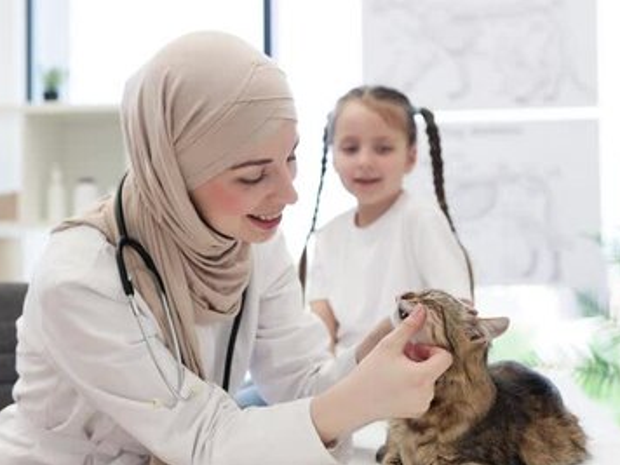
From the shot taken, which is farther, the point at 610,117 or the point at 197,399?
the point at 610,117

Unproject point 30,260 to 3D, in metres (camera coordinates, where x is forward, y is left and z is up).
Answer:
(4.49, 1.30, -0.13)

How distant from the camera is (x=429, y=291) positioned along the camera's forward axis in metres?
1.39

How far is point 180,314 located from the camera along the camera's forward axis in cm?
144

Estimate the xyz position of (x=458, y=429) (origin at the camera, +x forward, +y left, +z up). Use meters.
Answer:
(1.31, -0.21, -0.27)

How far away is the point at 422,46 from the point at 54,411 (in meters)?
3.32

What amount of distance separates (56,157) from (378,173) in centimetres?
208

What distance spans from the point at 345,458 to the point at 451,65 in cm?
325

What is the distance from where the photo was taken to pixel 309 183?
4476 mm

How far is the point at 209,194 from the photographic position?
4.73 ft

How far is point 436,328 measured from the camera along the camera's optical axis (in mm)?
1303

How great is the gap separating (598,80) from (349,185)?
2.13m

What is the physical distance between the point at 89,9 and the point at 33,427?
145 inches

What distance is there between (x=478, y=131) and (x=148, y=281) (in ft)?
10.4

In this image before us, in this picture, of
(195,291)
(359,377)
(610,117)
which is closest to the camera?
(359,377)

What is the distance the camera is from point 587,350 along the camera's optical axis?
13.5 ft

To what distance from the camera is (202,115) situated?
1.40 metres

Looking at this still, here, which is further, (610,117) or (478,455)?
(610,117)

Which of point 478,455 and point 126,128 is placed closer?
point 478,455

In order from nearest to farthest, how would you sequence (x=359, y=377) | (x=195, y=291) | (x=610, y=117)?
1. (x=359, y=377)
2. (x=195, y=291)
3. (x=610, y=117)

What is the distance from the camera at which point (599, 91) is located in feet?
14.5

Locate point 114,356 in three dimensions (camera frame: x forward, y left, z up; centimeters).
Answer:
(133, 27, -17)

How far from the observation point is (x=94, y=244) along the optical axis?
142 centimetres
